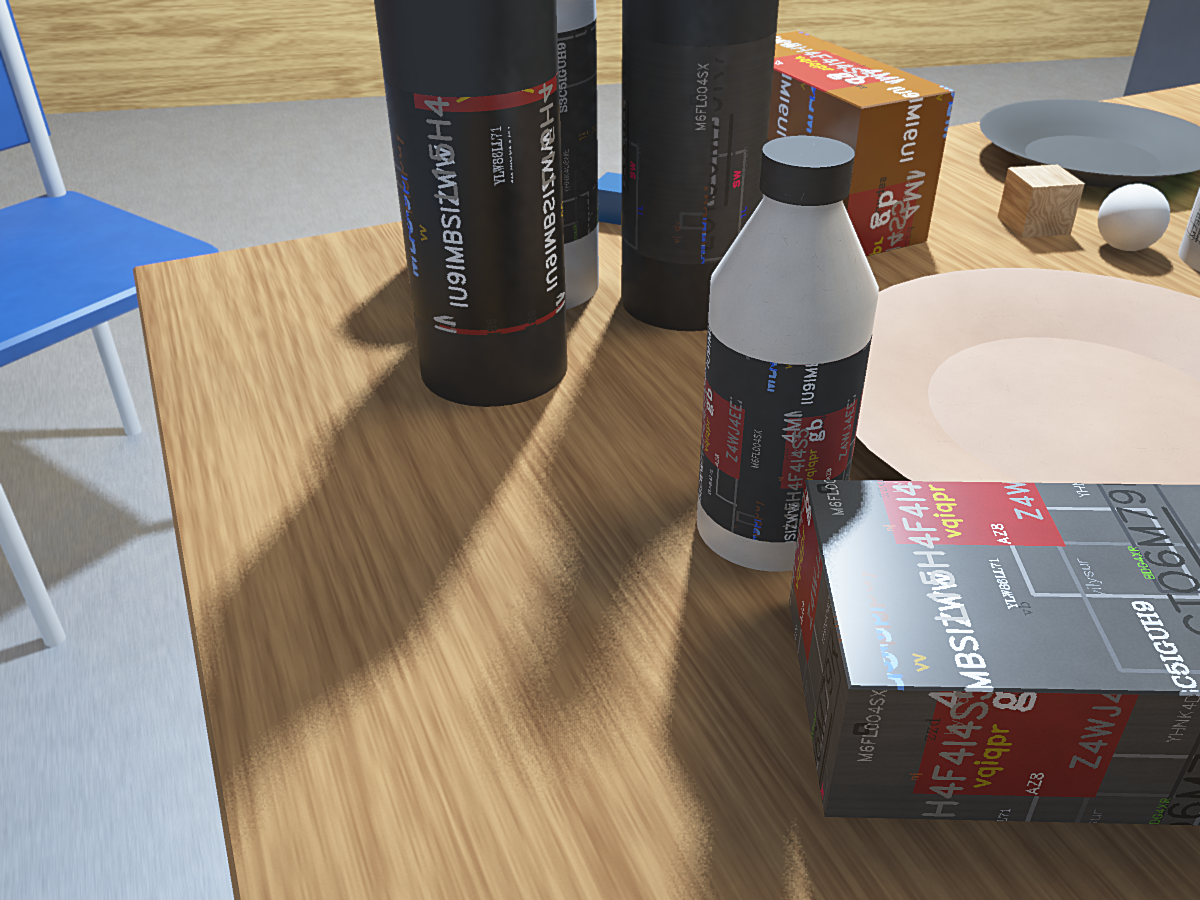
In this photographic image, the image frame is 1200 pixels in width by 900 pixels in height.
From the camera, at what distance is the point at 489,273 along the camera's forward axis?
1.544 ft

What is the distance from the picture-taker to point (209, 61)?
3.45 meters

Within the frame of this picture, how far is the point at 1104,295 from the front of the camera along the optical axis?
570 mm

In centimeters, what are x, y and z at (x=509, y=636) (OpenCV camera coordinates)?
(-3.3, 6.9, 38.6)

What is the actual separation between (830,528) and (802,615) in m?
0.04

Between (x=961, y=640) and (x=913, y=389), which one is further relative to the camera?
(x=913, y=389)

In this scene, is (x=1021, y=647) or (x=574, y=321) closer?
(x=1021, y=647)

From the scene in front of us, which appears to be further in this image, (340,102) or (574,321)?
(340,102)

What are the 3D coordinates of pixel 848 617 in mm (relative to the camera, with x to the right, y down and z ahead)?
(73, 49, 309)

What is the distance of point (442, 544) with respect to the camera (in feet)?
1.41

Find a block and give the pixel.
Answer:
(1040, 201)

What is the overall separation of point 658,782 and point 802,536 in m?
0.10

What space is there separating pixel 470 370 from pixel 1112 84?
3.84m

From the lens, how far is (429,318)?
19.47 inches

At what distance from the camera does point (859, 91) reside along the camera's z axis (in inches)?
23.93

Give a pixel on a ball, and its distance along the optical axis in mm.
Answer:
(1133, 217), 624 mm

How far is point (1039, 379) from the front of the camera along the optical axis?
52.0 centimetres

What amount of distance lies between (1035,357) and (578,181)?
25.5 cm

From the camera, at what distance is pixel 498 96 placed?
0.43 m
